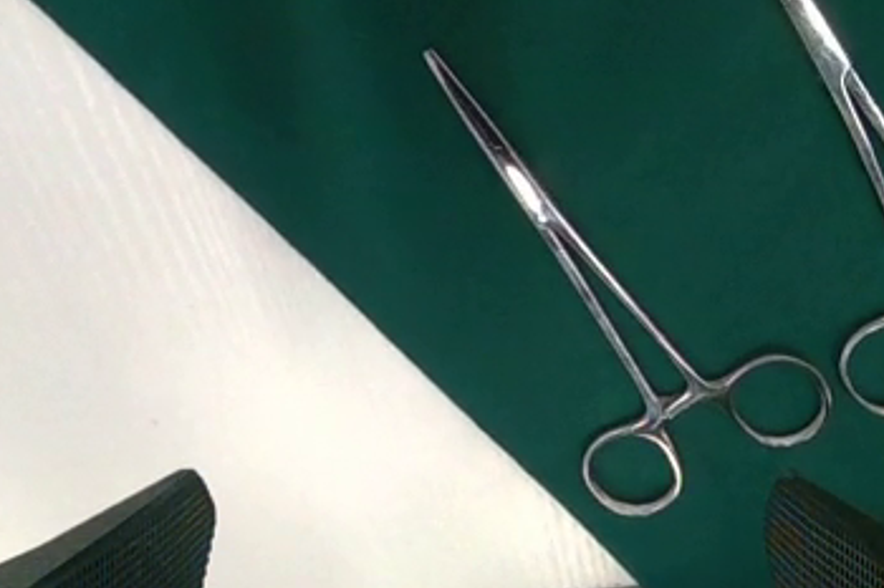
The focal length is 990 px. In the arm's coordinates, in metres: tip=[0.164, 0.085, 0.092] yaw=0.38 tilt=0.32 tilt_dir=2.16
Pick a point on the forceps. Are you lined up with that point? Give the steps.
Forceps: pixel (620, 294)
Going straight down, the gripper lands at: (515, 256)
Offset right in the image ≈ 0.024 m
Offset up in the image ≈ -0.008 m
Image right, in the arm's axes = (cos(yaw), sin(yaw)) = (cos(0.38), sin(0.38)) = (0.929, 0.371)
Image up, in the arm's axes = (-sin(yaw), cos(yaw)) = (-0.371, 0.929)
Move = offset right × image right + offset up × image up = 0.024 × (0.929, 0.371) + (-0.008) × (-0.371, 0.929) = (0.025, 0.001) m
Goal = tip + move = (0.164, 0.085) + (0.025, 0.001) = (0.189, 0.086) m
Length of the move = √(0.025² + 0.001²) = 0.025 m
Lined up (within 0.02 m)? 0.025 ≥ 0.02, so no
